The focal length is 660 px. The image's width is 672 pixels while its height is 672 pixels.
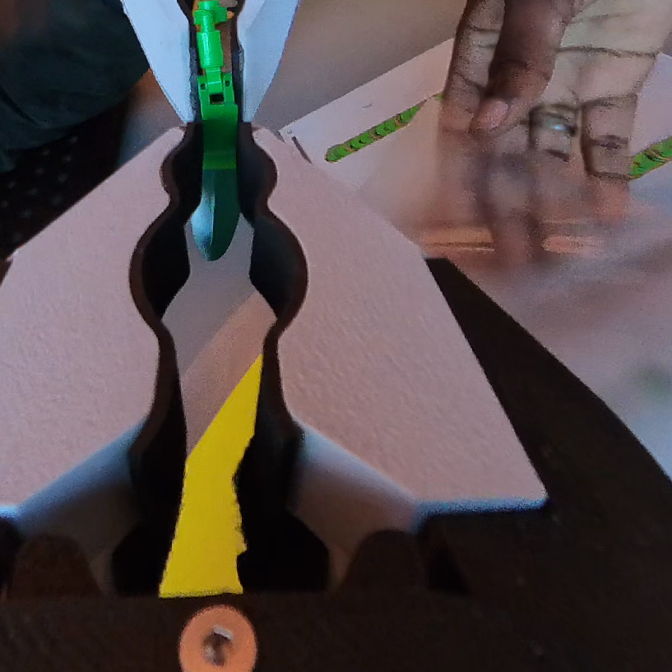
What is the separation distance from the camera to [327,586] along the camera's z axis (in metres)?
0.209

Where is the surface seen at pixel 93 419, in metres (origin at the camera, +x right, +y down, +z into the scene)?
(-0.027, 0.008, 0.073)

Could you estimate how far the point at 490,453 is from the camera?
0.076 meters

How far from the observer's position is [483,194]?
0.981ft

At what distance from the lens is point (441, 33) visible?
38.8 cm

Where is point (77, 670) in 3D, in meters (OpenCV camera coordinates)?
(-0.020, 0.024, 0.053)

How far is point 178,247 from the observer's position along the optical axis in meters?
0.103

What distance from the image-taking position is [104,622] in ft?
0.183

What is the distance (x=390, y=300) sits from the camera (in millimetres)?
92

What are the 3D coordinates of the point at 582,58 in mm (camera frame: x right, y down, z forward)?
(88, -104, 242)

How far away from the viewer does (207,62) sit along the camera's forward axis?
0.457ft

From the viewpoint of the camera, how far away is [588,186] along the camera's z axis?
0.895 ft
